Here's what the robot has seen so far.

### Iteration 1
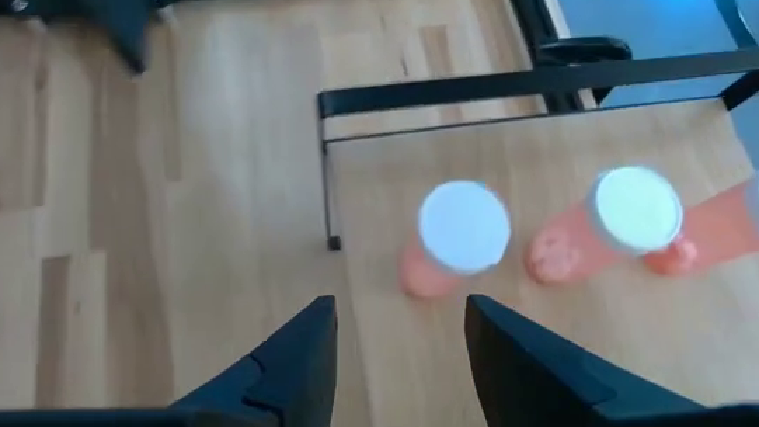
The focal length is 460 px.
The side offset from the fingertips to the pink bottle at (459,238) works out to 1.5 cm right.

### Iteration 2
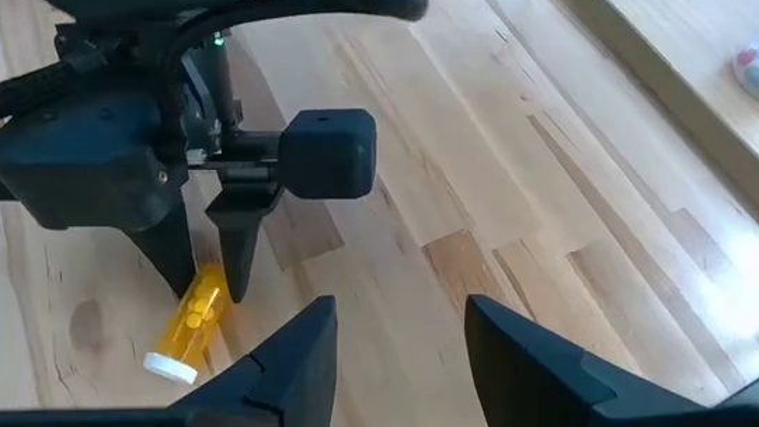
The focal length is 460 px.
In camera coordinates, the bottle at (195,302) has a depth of 24.7 cm.
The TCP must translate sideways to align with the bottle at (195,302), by 10.3 cm left.
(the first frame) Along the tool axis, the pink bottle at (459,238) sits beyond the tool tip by 2.2 cm.
